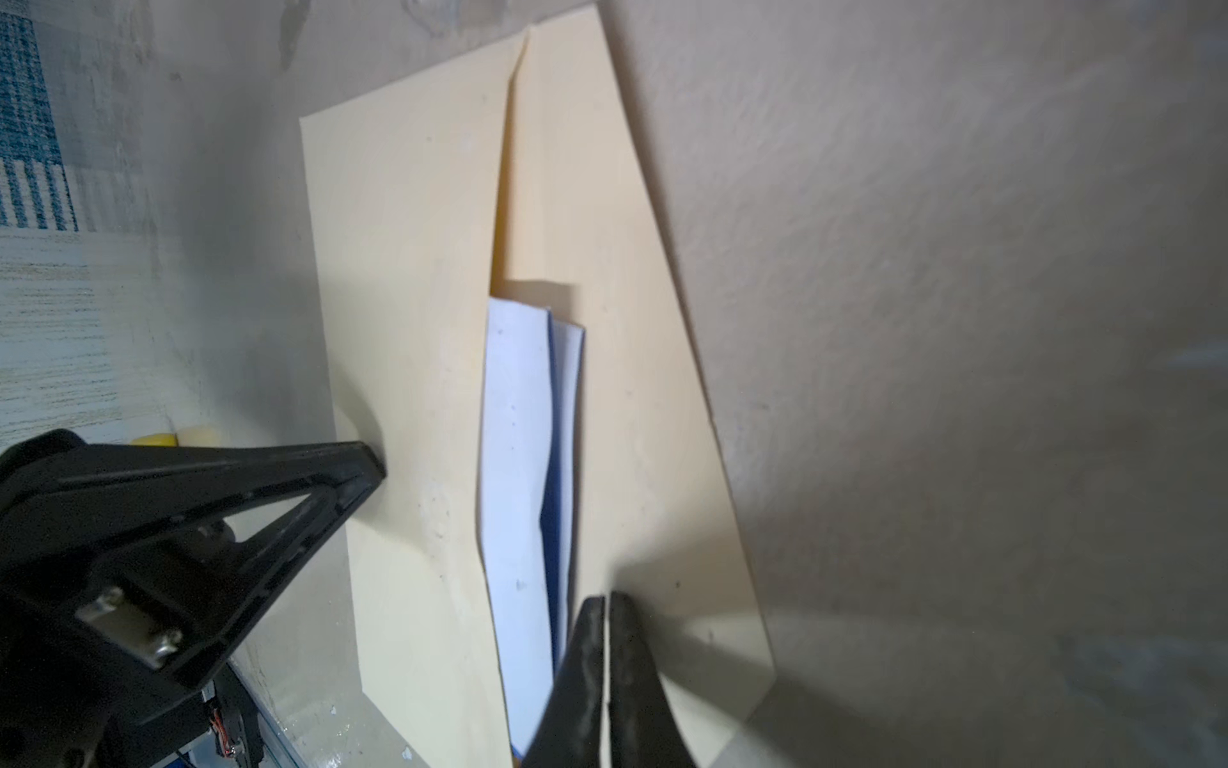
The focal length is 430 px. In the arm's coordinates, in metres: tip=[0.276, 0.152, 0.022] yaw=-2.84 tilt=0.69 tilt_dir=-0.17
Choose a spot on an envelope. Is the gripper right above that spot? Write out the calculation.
Envelope: pixel (475, 180)
Spot straight below the gripper: (618, 609)
Gap right in the image: about -0.039 m
Gap up in the image: about 0.092 m
Image right, in the arm's axes = (cos(yaw), sin(yaw)) = (cos(-2.84), sin(-2.84)) = (-0.955, -0.297)
Image up, in the arm's axes = (-sin(yaw), cos(yaw)) = (0.297, -0.955)
Move = gap right * image right + gap up * image up = -0.039 * (-0.955, -0.297) + 0.092 * (0.297, -0.955) = (0.065, -0.076) m
New position = tip + move = (0.276, 0.152) + (0.065, -0.076) = (0.341, 0.076) m
Distance to move = sqrt(0.065^2 + (-0.076)^2) = 0.100 m
Lined up (within 0.02 m)? 0.100 >= 0.02, so no
